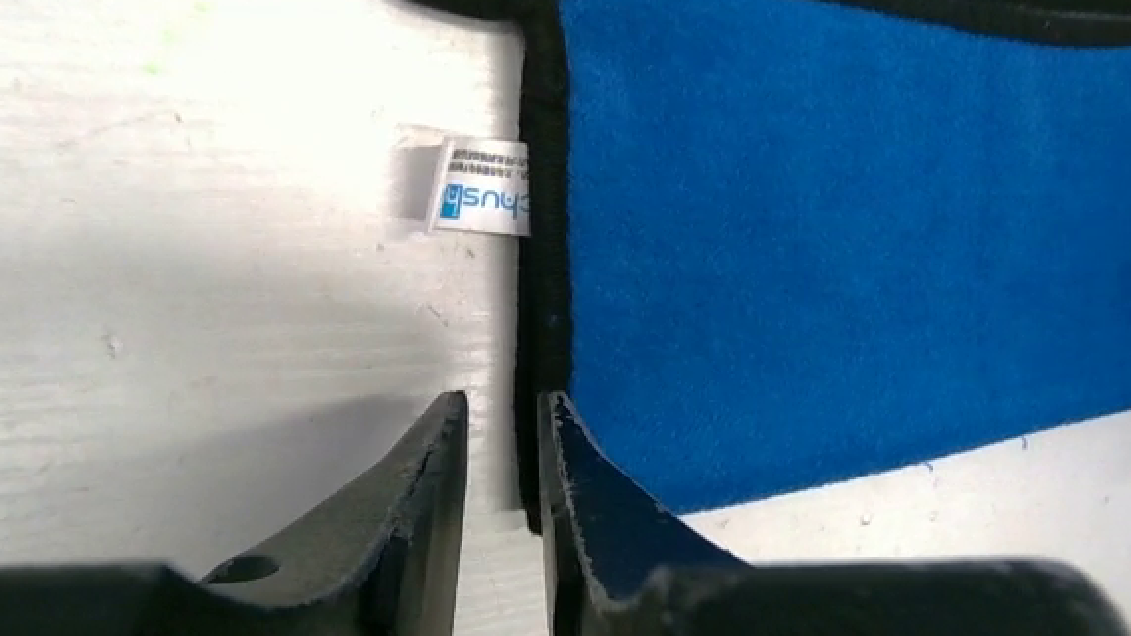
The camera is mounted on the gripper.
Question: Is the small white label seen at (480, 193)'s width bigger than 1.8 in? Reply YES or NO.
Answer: NO

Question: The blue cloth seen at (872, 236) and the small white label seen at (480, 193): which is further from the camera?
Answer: The blue cloth

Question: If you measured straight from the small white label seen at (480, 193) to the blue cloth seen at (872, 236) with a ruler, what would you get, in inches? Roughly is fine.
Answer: 5 in

